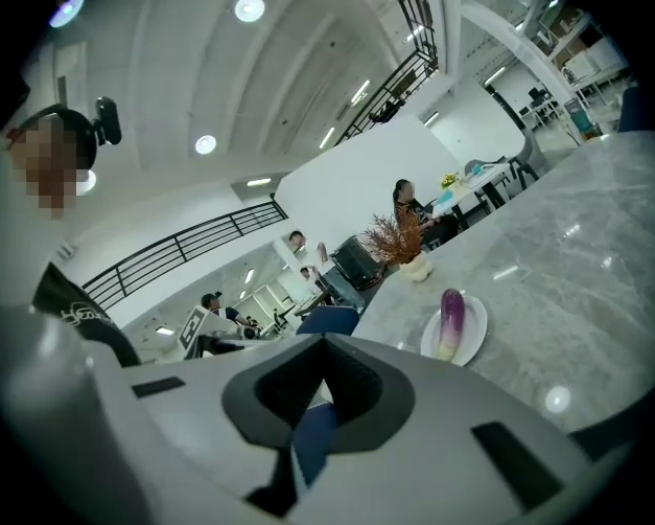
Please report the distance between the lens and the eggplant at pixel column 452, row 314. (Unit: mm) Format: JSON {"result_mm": 249}
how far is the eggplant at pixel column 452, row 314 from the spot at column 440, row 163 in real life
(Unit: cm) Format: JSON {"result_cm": 318.2}
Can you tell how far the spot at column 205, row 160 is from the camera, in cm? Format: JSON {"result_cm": 415.8}
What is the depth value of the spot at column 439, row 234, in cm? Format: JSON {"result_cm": 157.9}
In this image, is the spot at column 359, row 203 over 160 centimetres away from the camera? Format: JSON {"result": true}
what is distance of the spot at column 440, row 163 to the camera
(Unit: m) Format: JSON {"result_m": 2.164}
